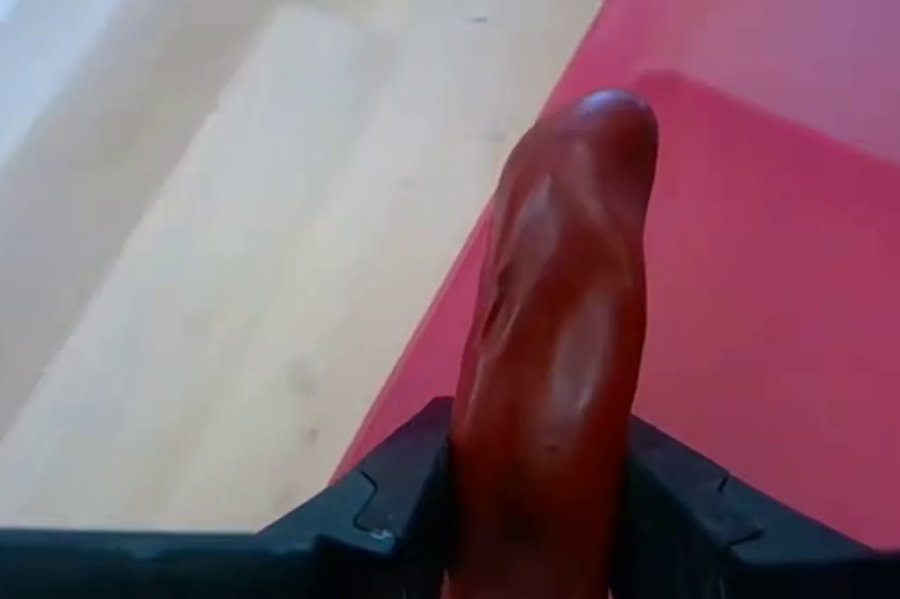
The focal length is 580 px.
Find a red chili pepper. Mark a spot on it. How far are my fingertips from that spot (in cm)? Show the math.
Where the fingertips would meet: at (507, 428), depth ≈ 11.0 cm
Red chili pepper: at (550, 363), depth ≈ 7.8 cm
Ahead = object depth - fingertip depth = 7.8 - 11.0 = -3.2 cm
Right of the fingertips ≈ 0.3 cm
Down from the fingertips ≈ -1.4 cm
Distance = √(ahead² + right² + down²) = √((-3.2)² + 0.3² + (-1.4)²) = 3.5 cm
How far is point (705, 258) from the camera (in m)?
0.18
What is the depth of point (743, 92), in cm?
19.7
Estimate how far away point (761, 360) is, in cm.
16.7
